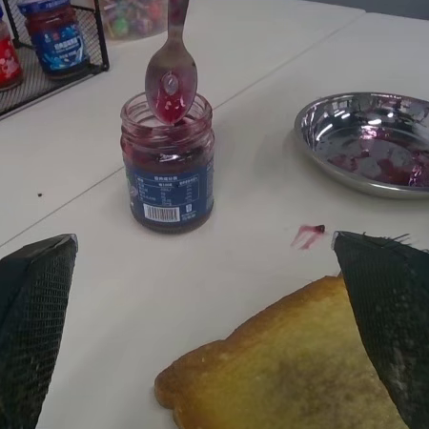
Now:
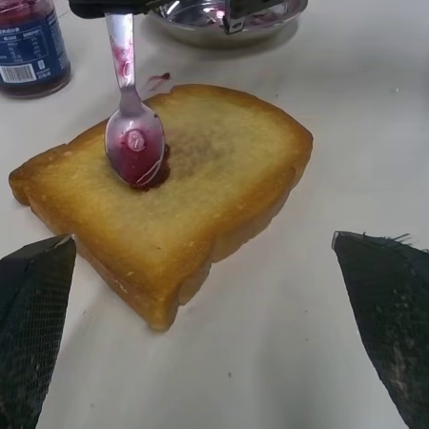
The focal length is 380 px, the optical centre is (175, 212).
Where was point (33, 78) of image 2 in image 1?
[177, 219]
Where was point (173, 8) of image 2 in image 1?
[324, 131]
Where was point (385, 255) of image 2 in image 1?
on the gripper
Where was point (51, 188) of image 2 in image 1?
[207, 414]
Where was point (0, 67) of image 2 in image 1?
[145, 205]
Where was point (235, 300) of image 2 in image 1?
out of view
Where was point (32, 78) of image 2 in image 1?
[176, 219]
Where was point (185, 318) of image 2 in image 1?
out of view
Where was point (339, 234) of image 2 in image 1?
on the gripper
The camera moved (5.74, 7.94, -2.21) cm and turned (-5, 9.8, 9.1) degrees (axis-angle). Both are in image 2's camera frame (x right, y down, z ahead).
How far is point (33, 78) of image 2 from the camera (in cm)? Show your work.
In image 1: (177, 219)
Lens distortion: small
With the camera's turn undone = (177, 219) rotated by (5, -9.8, -9.1) degrees = (110, 191)
Disparity in y = 191 - 78 = 113 px
Pixels from centre = 191 - 212 = -21 px
Depth = (focal length * move down - pixels from centre * move ahead) / disparity = (380 * 7.94 - (-21) * (-2.21)) / 113 = (3017.2 - 46.41) / 113 = 2970.79 / 113 = 26.3 cm
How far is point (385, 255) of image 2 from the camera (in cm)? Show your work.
In image 1: it moves with the camera, so can't triangulate
Depth by eye: about 7.5 cm
